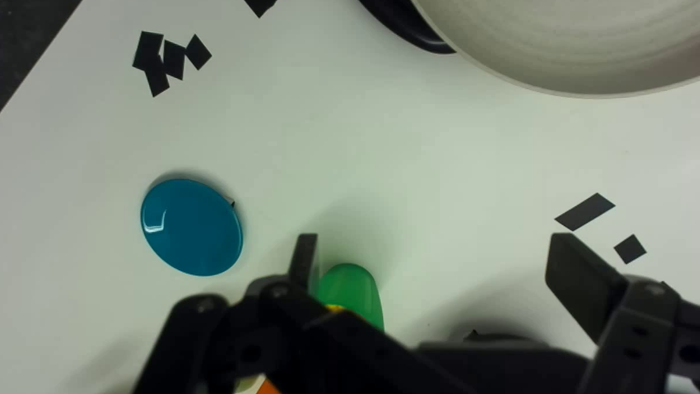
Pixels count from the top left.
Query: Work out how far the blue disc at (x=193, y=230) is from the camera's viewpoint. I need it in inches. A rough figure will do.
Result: About 15 inches.
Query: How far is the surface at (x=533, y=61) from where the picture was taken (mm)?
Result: It's 258 millimeters away.
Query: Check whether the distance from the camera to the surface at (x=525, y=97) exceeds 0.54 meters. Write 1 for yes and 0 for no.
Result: 0
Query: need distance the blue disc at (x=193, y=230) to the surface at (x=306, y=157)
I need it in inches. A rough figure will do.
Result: Close to 5 inches.
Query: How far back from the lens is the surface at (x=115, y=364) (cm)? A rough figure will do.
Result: Depth: 48 centimeters.
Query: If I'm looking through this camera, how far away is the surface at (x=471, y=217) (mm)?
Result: 351 millimeters from the camera.
